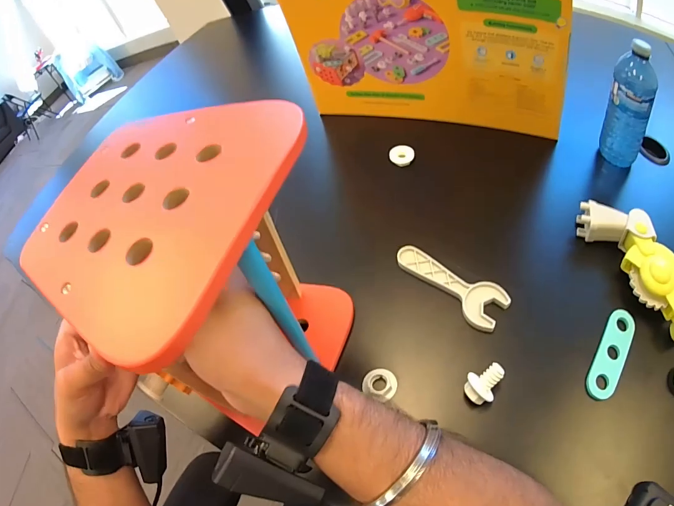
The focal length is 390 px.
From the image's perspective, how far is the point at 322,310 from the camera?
393 millimetres

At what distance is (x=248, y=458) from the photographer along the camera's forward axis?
20.5 cm

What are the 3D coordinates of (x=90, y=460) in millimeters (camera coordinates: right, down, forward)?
(-215, 181, 250)

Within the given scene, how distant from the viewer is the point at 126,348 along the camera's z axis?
0.139m

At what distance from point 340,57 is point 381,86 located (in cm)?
7.4

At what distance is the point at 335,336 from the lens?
37.9 cm

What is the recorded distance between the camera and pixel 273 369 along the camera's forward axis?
209 mm

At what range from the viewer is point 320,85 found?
57.0 cm

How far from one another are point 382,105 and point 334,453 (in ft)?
1.650

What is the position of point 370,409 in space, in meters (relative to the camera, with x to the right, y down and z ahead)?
(0.021, 0.091, 0.212)

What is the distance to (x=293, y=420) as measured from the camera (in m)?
0.200

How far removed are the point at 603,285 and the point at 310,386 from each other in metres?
0.444

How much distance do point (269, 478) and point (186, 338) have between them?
0.123 m

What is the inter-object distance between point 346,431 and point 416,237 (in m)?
0.460

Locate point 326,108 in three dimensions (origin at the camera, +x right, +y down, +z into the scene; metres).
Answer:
(-0.013, -0.238, 0.601)

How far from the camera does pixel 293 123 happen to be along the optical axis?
20.7 cm

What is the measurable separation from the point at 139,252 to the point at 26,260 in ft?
0.338

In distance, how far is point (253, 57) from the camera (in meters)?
1.403
